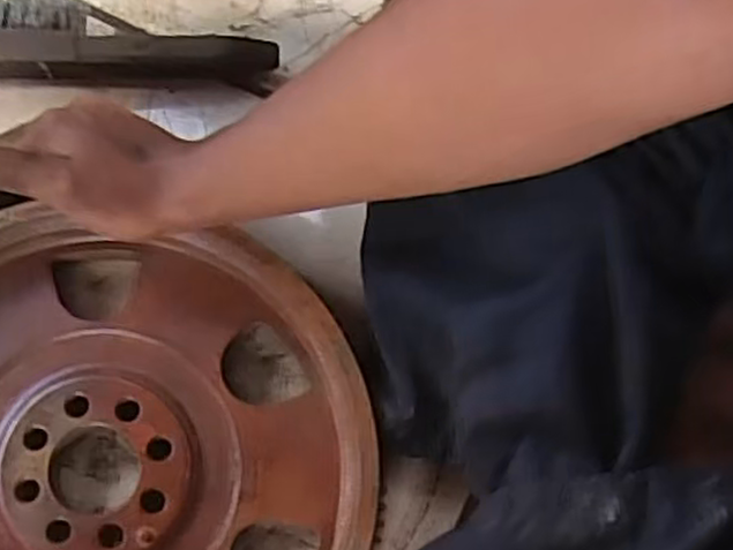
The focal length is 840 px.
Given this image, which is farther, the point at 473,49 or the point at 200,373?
the point at 200,373

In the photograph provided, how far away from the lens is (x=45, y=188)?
0.42 meters

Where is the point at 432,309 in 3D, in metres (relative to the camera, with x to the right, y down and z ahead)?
(0.033, 0.018, 0.434)

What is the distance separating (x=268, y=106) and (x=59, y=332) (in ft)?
0.63

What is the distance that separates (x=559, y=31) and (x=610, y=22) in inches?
0.67

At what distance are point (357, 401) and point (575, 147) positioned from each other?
185 mm

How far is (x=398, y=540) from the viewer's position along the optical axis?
1.595 feet

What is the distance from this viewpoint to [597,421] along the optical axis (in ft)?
1.35

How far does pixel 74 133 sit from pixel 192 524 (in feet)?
0.72

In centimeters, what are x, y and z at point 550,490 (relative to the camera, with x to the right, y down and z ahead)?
(8.8, 10.5, 41.2)

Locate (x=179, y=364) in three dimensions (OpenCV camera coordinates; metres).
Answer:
(-0.109, 0.053, 0.482)

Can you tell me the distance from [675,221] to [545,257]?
0.197 feet

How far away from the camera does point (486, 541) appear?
0.41 meters

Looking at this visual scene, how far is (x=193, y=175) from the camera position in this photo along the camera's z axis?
1.412 ft

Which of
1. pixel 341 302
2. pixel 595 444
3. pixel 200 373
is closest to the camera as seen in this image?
pixel 595 444

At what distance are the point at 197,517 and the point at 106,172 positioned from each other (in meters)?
0.19

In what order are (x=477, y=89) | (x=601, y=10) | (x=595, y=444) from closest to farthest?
(x=601, y=10) → (x=477, y=89) → (x=595, y=444)

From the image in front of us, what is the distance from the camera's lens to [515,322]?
40.1cm

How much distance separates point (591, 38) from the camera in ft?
1.01

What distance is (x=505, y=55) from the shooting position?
1.058 ft

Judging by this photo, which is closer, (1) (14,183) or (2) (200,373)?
(1) (14,183)

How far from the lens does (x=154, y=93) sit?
22.01 inches

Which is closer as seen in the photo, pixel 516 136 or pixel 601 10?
pixel 601 10
